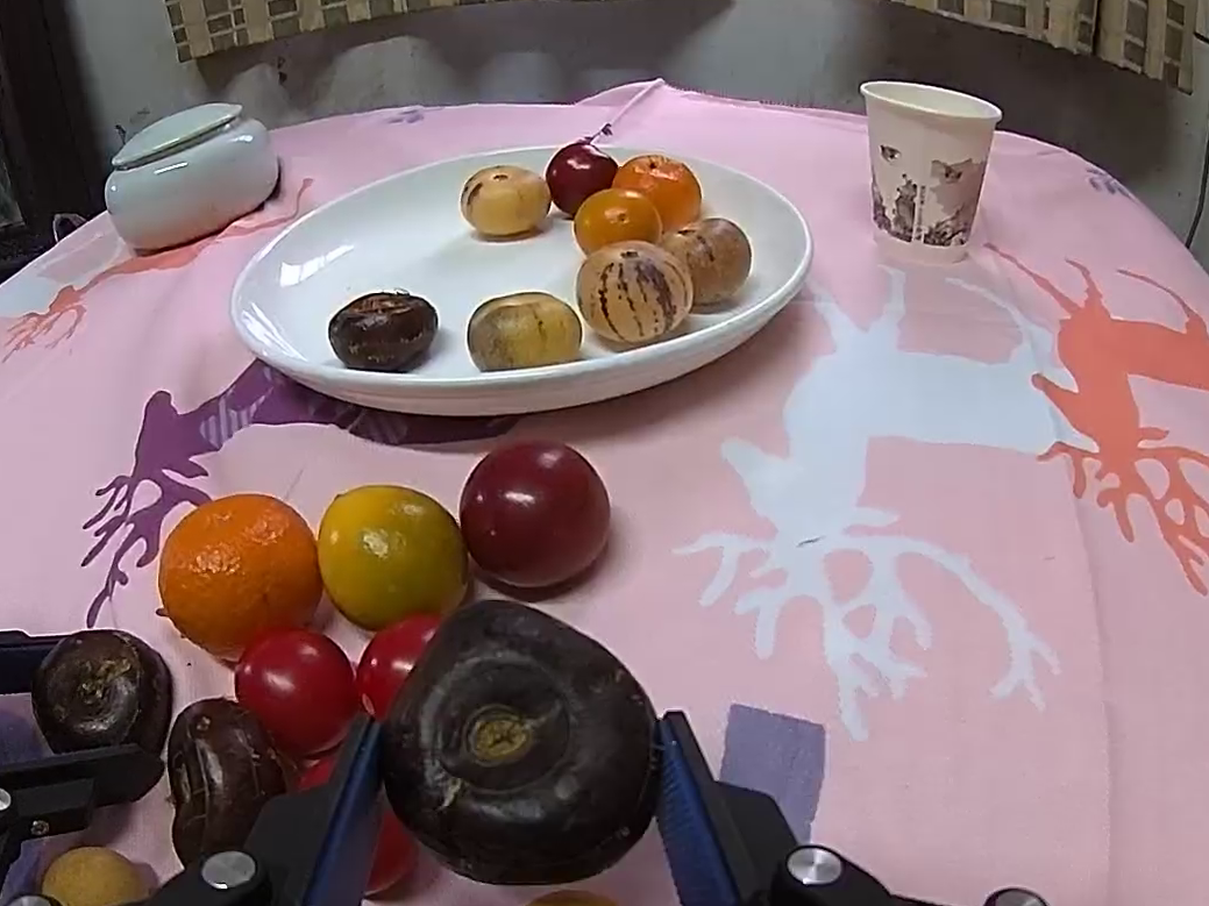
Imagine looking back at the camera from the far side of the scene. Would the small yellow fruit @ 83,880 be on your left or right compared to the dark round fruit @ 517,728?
Right.
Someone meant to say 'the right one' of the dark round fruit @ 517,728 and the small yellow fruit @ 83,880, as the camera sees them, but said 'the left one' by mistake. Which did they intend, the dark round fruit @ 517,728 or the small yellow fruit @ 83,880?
The dark round fruit.
